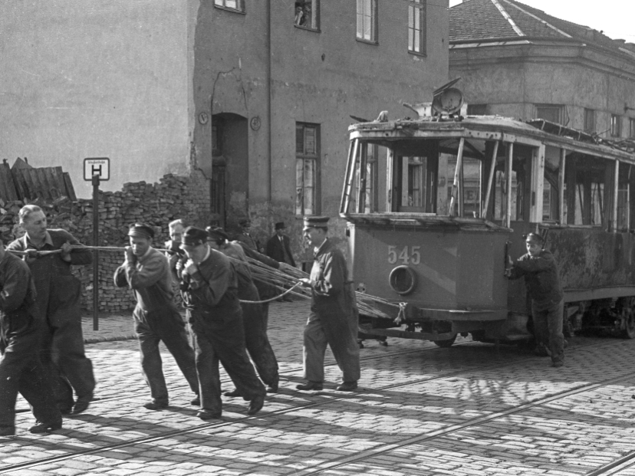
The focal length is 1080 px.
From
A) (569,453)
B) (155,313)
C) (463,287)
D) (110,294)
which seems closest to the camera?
(569,453)

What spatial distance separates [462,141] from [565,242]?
258cm

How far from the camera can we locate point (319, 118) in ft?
80.3

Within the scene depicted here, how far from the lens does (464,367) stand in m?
13.2

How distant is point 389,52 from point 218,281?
60.4 ft

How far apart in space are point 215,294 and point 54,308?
136 centimetres

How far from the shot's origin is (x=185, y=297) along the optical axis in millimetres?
9531

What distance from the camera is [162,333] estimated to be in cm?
981

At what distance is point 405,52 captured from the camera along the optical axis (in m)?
27.4

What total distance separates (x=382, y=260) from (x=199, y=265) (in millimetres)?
4399

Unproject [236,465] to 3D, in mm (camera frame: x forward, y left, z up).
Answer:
(7485, 560, -1578)

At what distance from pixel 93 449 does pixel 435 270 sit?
5.96 m

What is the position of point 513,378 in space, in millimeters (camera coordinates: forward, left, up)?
(12280, -2237, -1603)

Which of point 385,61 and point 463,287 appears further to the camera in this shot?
point 385,61

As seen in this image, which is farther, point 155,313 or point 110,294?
point 110,294

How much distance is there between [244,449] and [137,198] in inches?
481

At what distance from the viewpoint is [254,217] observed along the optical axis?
74.2ft

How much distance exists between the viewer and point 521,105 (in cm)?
3818

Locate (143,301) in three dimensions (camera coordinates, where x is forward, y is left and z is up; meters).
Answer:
(9.79, 1.58, -0.58)

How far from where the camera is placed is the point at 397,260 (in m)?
13.2

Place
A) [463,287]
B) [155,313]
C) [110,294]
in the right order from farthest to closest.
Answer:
[110,294] > [463,287] > [155,313]

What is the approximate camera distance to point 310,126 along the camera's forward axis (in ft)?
80.4

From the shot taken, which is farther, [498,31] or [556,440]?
[498,31]
